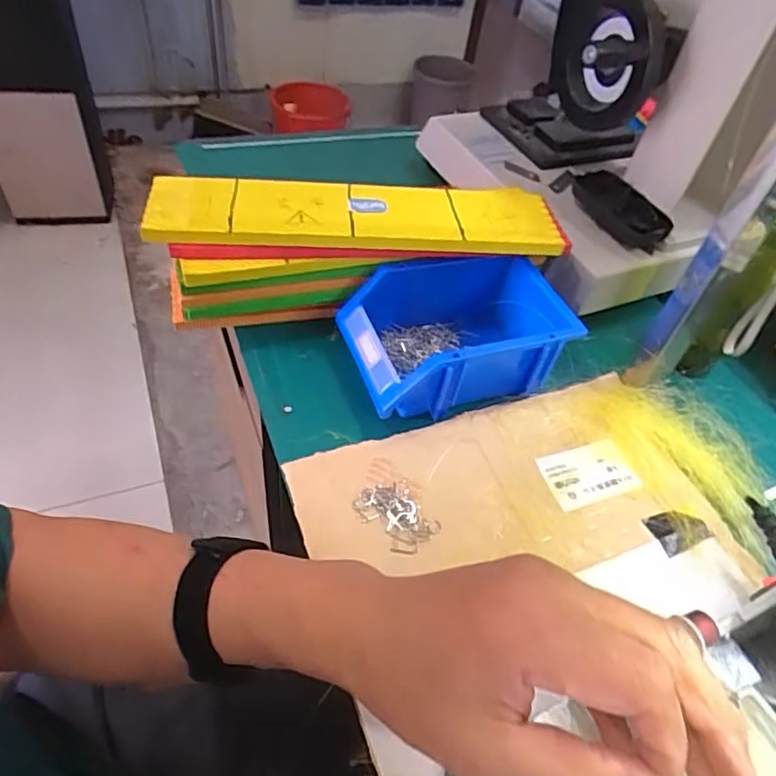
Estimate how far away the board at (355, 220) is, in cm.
51.0
